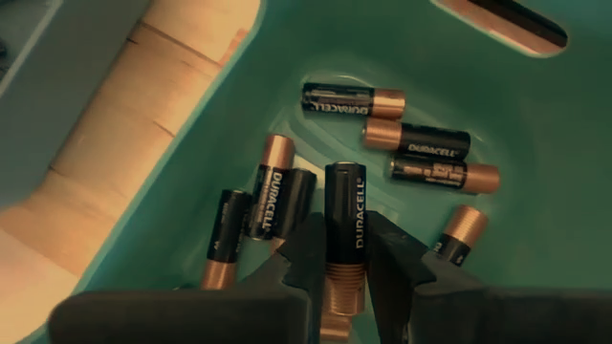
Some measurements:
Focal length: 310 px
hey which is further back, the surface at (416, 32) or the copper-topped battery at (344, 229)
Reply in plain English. Ranking the surface at (416, 32) and the copper-topped battery at (344, 229) by depth, the farther comes out as the surface at (416, 32).
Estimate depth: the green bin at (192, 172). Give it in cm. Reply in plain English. The green bin at (192, 172) appears at a camera distance of 12.5 cm.
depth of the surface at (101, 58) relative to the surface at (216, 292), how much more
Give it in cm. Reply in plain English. Compared with the surface at (216, 292), the surface at (101, 58) is farther from the lens by 11.1 cm.
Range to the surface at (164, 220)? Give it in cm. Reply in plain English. From the lens, the surface at (164, 220) is about 12.6 cm away.
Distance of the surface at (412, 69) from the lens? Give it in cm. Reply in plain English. The surface at (412, 69) is at a depth of 13.8 cm.
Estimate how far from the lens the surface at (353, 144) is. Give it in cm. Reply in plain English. The image puts the surface at (353, 144) at a depth of 15.1 cm.
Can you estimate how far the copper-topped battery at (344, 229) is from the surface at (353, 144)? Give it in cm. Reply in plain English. A string stretched from the surface at (353, 144) to the copper-topped battery at (344, 229) would measure 6.5 cm.
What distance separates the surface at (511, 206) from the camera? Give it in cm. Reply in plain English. The camera sees the surface at (511, 206) at a depth of 13.6 cm.
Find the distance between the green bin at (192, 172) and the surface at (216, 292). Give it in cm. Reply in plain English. The 3D distance between the green bin at (192, 172) and the surface at (216, 292) comes to 9.6 cm.
